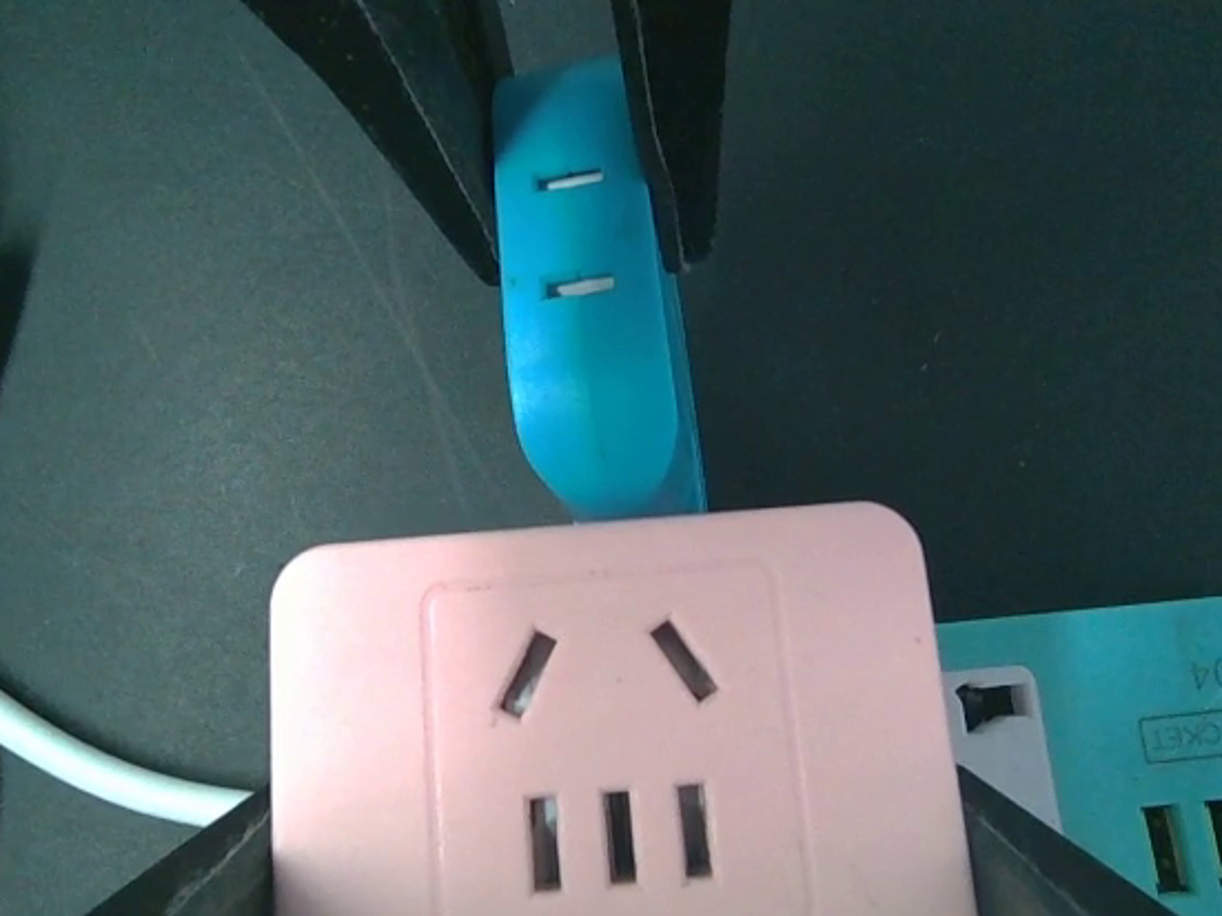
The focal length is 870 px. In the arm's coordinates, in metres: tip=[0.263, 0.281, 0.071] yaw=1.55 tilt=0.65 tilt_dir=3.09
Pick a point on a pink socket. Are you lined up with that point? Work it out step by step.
Pink socket: pixel (608, 752)
Where the gripper would land if lowered vertically: (635, 812)
Gap right in the image ≈ -0.003 m
Gap up in the image ≈ 0.008 m
Image right, in the arm's axes = (cos(yaw), sin(yaw)) = (cos(1.55), sin(1.55)) = (0.021, 1.000)
Image up, in the arm's axes = (-sin(yaw), cos(yaw)) = (-1.000, 0.021)
Move = gap right × image right + gap up × image up = -0.003 × (0.021, 1.000) + 0.008 × (-1.000, 0.021) = (-0.008, -0.003) m
Target = tip + move = (0.263, 0.281) + (-0.008, -0.003) = (0.255, 0.278) m
Length of the move = √((-0.008)² + (-0.003)²) = 0.009 m
Lined up (within 0.02 m)? 0.009 < 0.02, so yes
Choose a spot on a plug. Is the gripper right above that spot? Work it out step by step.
Plug: pixel (593, 398)
Where the gripper would land if lowered vertically: (635, 812)
Gap right in the image ≈ -0.005 m
Gap up in the image ≈ 0.042 m
Image right, in the arm's axes = (cos(yaw), sin(yaw)) = (cos(1.55), sin(1.55)) = (0.021, 1.000)
Image up, in the arm's axes = (-sin(yaw), cos(yaw)) = (-1.000, 0.021)
Move = gap right × image right + gap up × image up = -0.005 × (0.021, 1.000) + 0.042 × (-1.000, 0.021) = (-0.042, -0.004) m
Target = tip + move = (0.263, 0.281) + (-0.042, -0.004) = (0.221, 0.277) m
Length of the move = √((-0.042)² + (-0.004)²) = 0.042 m
Lined up (within 0.02 m)? 0.042 ≥ 0.02, so no
